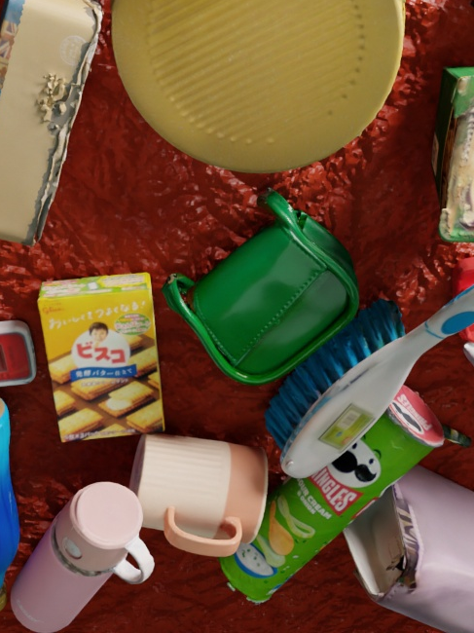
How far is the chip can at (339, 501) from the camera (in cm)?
78.6
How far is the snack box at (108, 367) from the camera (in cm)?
72.2
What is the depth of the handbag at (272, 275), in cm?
69.7
